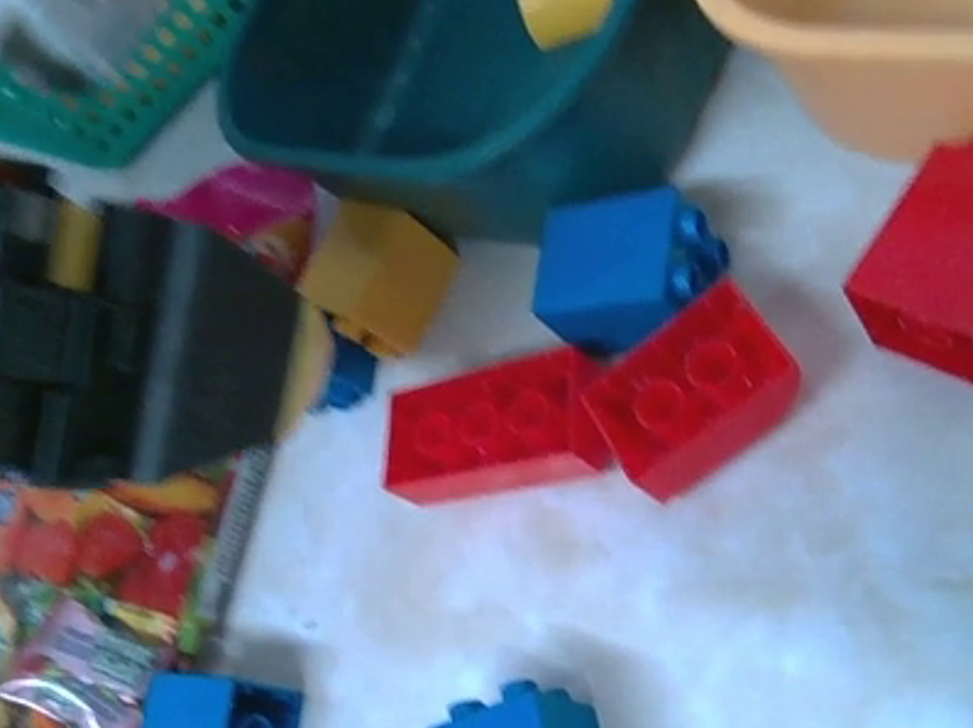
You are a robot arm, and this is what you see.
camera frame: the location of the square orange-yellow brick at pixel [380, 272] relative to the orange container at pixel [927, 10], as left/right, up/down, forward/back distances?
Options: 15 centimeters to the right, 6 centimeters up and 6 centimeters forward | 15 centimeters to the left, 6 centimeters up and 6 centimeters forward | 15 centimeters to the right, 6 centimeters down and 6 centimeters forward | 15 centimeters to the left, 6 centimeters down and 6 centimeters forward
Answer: 15 centimeters to the left, 6 centimeters down and 6 centimeters forward
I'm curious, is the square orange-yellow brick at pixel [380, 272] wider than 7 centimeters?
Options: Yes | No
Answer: No
